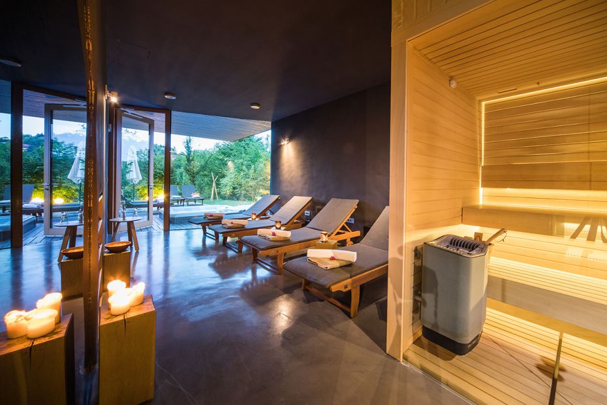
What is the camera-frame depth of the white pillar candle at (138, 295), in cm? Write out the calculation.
Opposite edges: (138, 282), (138, 305)
True span across the line of sight ≈ 13.6 cm
Apparent span = 305 - 282 = 23 px
Focal length ≈ 240 px
Distance from the camera = focal length * true span / apparent span = 240 * 13.6 / 23 = 141.9 cm
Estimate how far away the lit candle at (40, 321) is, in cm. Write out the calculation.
Opposite edges: (26, 323), (56, 323)
True span across the line of sight ≈ 14.6 cm
Apparent span = 56 - 26 = 30 px
Distance from the camera = focal length * true span / apparent span = 240 * 14.6 / 30 = 116.8 cm
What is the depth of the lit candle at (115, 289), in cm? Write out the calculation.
Opposite edges: (107, 293), (126, 283)
True span across the line of sight ≈ 12.8 cm
Apparent span = sqrt((126 - 107)^2 + (293 - 283)^2) = 21 px
Distance from the camera = focal length * true span / apparent span = 240 * 12.8 / 21 = 146.3 cm
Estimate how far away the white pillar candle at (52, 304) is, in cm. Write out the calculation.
Opposite edges: (56, 292), (56, 323)
True span across the line of sight ≈ 17.8 cm
Apparent span = 323 - 292 = 31 px
Distance from the camera = focal length * true span / apparent span = 240 * 17.8 / 31 = 137.8 cm
